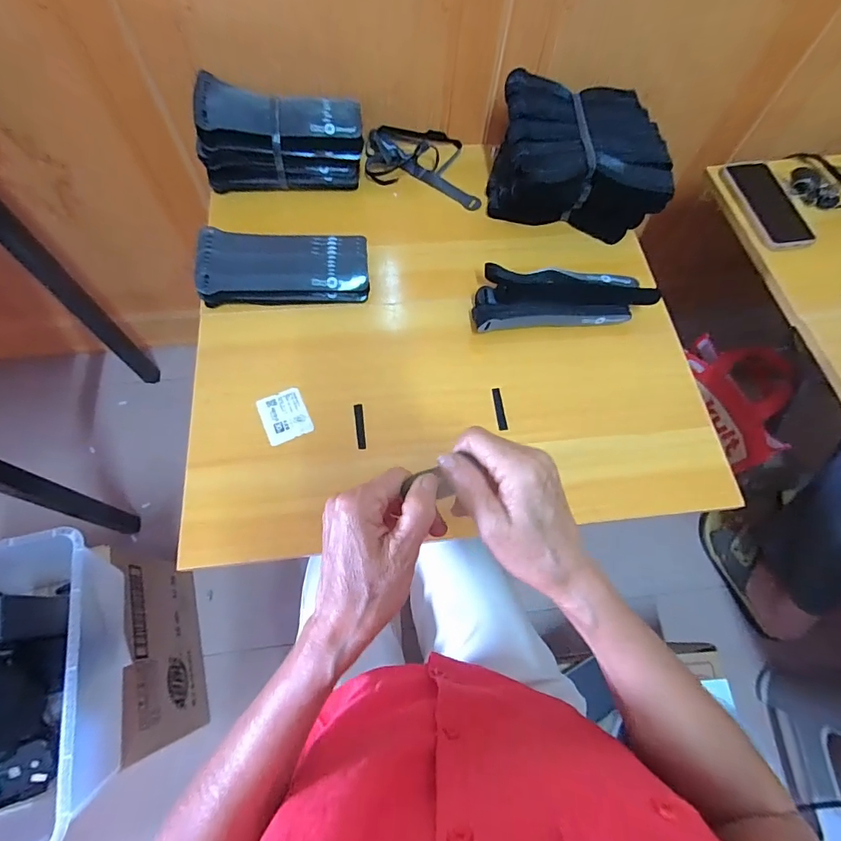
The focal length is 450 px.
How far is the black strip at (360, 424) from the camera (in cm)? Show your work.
Opposite edges: (357, 403), (362, 450)
True size ≈ 5.2 cm
Apparent size = √((362 - 357)² + (450 - 403)²) = 47 px
Distance from the camera = focal length · true size / apparent size = 450 · 5.2 / 47 = 49.8 cm
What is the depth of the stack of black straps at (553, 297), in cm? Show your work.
Opposite edges: (472, 304), (660, 293)
True size ≈ 23.6 cm
Apparent size = √((660 - 472)² + (304 - 293)²) = 188 px
Distance from the camera = focal length · true size / apparent size = 450 · 23.6 / 188 = 56.5 cm
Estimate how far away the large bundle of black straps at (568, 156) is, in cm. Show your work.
Opposite edges: (496, 153), (674, 187)
True size ≈ 24.7 cm
Apparent size = √((674 - 496)² + (187 - 153)²) = 181 px
Distance from the camera = focal length · true size / apparent size = 450 · 24.7 / 181 = 61.4 cm
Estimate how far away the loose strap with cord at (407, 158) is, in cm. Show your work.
Opposite edges: (364, 167), (481, 201)
True size ≈ 17.6 cm
Apparent size = √((481 - 364)² + (201 - 167)²) = 122 px
Distance from the camera = focal length · true size / apparent size = 450 · 17.6 / 122 = 64.9 cm
